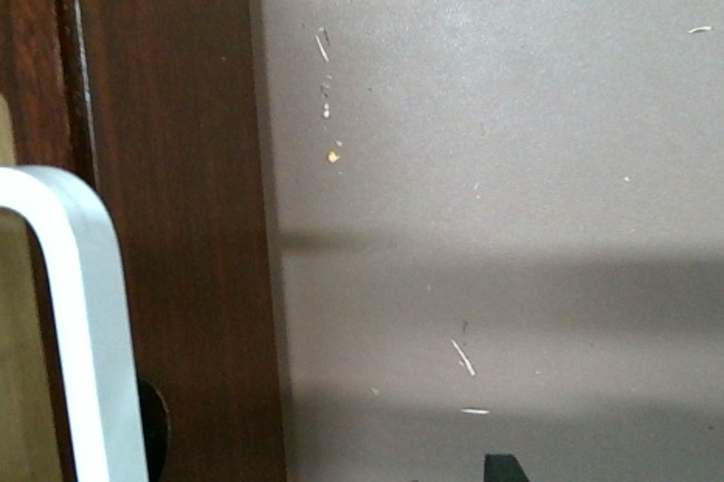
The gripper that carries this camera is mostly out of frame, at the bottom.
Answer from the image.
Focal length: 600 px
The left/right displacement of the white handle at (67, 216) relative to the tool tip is 1.7 inches to the left.
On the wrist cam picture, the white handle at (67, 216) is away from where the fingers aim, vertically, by 2.8 inches up.
